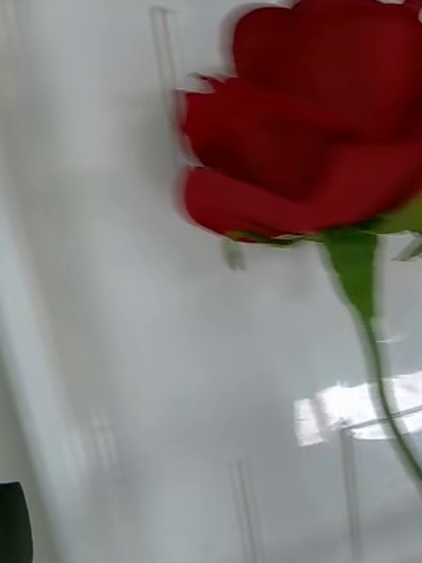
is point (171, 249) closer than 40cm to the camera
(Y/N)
Y

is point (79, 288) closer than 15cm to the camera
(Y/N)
N

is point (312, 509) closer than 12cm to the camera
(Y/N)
N

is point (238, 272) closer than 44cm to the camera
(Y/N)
Y

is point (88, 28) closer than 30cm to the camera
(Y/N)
Y

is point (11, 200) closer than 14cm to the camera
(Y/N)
N

